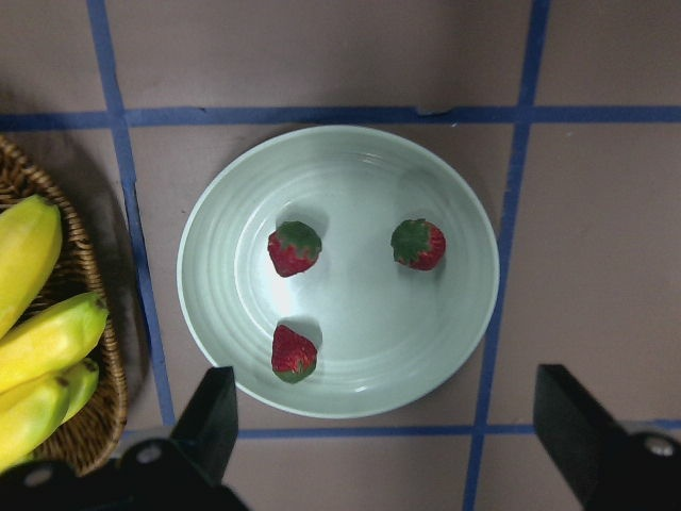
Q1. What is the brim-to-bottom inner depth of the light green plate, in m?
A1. 0.02

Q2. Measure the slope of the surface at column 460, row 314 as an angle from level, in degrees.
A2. 25

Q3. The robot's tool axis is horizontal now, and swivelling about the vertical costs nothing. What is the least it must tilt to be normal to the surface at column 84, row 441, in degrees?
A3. 50

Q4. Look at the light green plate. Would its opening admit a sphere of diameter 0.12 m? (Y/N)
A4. Y

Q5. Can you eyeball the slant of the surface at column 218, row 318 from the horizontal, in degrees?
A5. 27

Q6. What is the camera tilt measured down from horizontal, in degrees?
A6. 67

